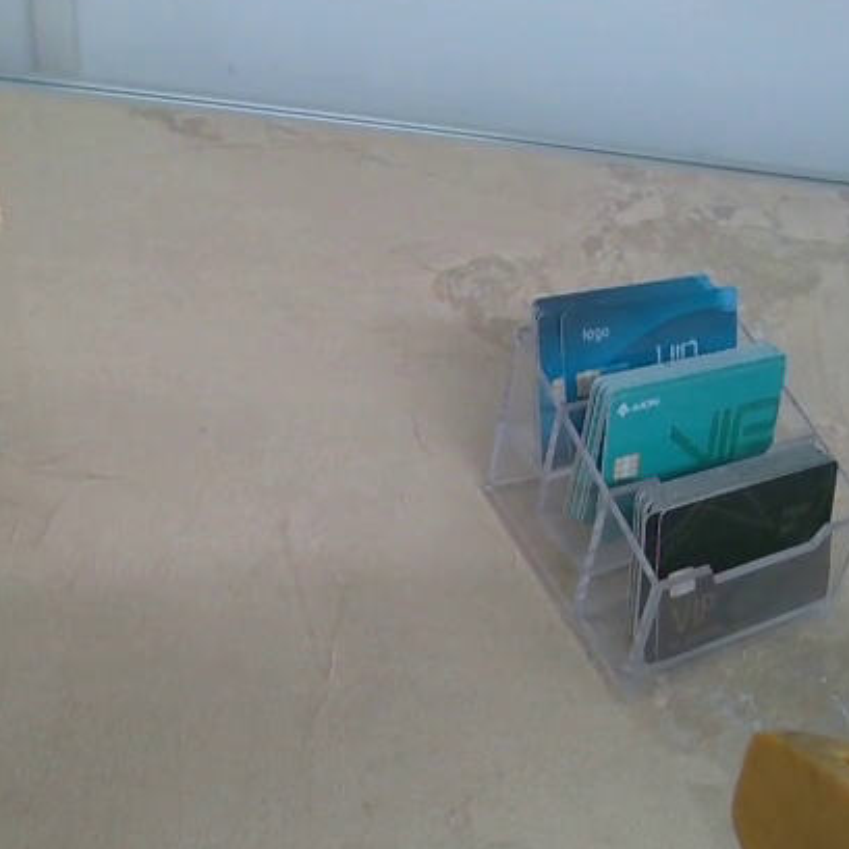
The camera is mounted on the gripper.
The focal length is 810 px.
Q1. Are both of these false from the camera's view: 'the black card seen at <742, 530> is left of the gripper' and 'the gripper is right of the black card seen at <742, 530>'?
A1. yes

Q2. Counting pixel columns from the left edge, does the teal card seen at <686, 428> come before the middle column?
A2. no

